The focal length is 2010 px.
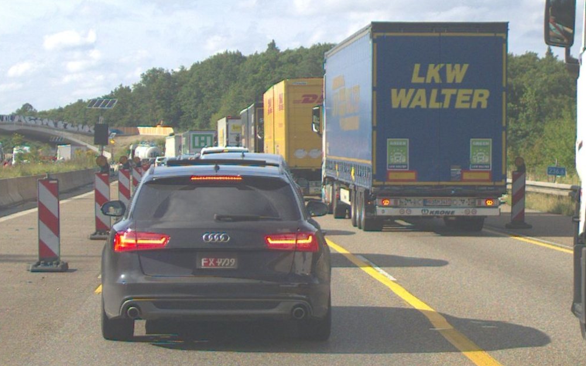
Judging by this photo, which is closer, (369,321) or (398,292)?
(369,321)

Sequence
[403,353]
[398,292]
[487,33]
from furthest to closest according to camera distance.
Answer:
[487,33], [398,292], [403,353]

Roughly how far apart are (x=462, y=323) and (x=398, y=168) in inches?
758

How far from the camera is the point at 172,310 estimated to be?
15.2 m

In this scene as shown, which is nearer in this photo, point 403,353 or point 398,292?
point 403,353

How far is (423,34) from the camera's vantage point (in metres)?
37.6

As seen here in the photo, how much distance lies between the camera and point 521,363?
1486cm

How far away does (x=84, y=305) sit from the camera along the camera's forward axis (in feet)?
65.4

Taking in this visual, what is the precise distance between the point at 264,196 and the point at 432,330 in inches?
104

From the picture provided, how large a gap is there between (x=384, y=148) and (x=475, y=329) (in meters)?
20.4

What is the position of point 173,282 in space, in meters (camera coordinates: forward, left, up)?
(15.22, 0.91, -0.75)

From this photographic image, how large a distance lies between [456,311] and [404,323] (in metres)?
1.40

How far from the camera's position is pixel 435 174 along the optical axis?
3771 cm

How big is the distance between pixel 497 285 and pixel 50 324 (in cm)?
716

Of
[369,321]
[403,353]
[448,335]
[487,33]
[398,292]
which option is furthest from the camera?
[487,33]

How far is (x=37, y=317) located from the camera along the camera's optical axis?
1842 centimetres

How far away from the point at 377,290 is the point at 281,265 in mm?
7280

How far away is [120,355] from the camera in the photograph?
15152mm

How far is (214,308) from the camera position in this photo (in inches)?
598

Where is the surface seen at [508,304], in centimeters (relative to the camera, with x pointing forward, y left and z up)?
(2045, -218, -123)

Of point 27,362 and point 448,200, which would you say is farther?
point 448,200

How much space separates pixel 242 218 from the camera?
15261 millimetres

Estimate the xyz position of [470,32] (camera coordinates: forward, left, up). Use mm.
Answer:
(37690, -3329, 2803)
